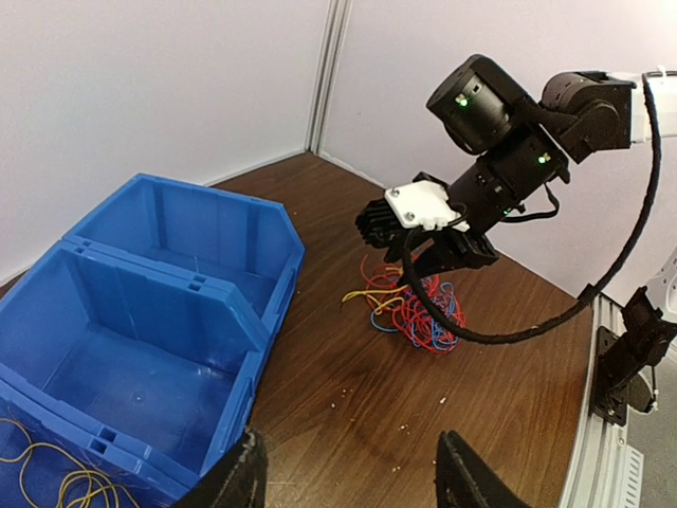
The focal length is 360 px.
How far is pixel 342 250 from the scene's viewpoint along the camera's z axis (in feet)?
1.78

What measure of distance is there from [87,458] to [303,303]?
1.009 ft

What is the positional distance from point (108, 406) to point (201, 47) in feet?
1.73

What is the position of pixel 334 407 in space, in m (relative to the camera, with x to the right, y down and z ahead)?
(-0.013, 0.146, 0.343)

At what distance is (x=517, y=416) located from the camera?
0.37 metres

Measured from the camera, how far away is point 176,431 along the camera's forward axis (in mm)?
282

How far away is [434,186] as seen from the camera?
31.9 centimetres

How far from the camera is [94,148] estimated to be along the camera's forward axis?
16.33 inches

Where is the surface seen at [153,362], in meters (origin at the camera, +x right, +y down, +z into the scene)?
(-0.205, 0.103, 0.329)

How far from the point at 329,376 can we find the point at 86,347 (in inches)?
10.94

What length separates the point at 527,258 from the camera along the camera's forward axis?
0.67 metres

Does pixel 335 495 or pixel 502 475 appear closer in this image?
pixel 335 495

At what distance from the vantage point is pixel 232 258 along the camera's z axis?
1.476ft

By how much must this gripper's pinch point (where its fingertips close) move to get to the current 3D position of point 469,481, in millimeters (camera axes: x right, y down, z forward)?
(26, -5, -28)

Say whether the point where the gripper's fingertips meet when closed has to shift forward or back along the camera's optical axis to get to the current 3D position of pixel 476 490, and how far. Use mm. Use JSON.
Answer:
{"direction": "back", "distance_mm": 32}

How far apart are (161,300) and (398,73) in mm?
620

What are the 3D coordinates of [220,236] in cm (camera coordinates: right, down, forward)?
(-16.1, -3.6, 43.1)

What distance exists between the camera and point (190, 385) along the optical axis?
32.2 centimetres

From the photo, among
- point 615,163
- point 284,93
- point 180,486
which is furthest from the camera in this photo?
point 284,93

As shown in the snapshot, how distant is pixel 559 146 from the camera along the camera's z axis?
0.851 ft

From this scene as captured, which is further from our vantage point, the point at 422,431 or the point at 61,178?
the point at 61,178

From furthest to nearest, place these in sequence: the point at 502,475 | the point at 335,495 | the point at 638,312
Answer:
the point at 638,312, the point at 502,475, the point at 335,495

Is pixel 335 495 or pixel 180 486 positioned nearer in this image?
pixel 180 486

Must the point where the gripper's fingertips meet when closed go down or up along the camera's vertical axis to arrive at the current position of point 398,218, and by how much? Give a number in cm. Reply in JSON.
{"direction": "up", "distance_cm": 8.9}

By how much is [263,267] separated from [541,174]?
13.31 inches

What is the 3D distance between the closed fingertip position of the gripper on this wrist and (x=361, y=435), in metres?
0.26

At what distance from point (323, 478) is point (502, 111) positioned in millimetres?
348
